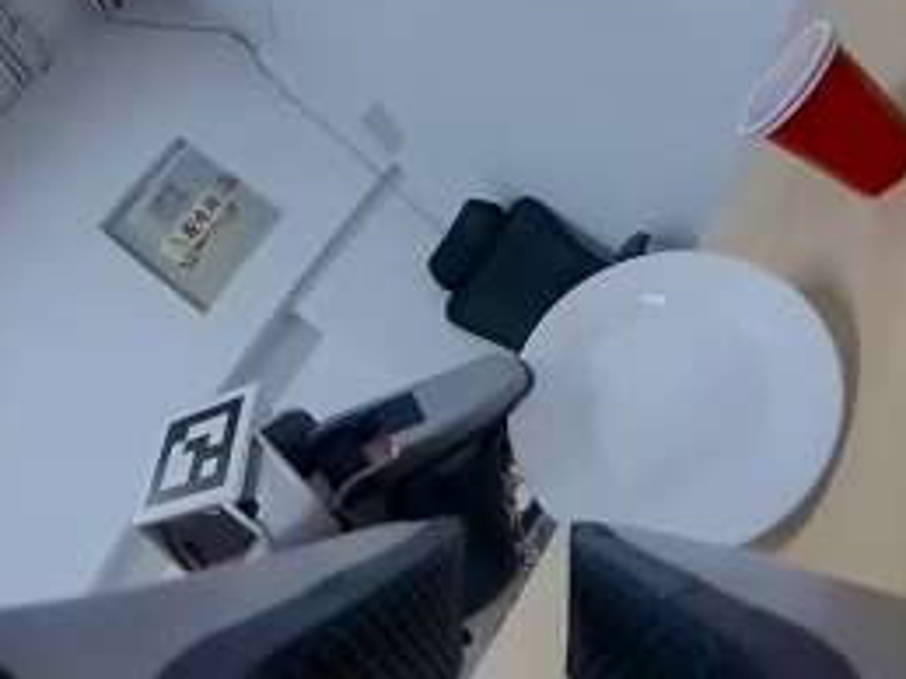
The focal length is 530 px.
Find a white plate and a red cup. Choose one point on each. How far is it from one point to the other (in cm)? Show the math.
White plate: at (683, 404), depth ≈ 23.4 cm
Red cup: at (816, 106), depth ≈ 23.8 cm
Offset in the image plane ≈ 16.1 cm
Depth offset = 23.8 − 23.4 = 0.4 cm
Total distance = √(offset in the image plane² + depth offset²) = √(16.1² + 0.4²) = 16.1 cm
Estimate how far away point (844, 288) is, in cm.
24.7
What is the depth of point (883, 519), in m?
0.148
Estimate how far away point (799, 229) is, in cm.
33.3
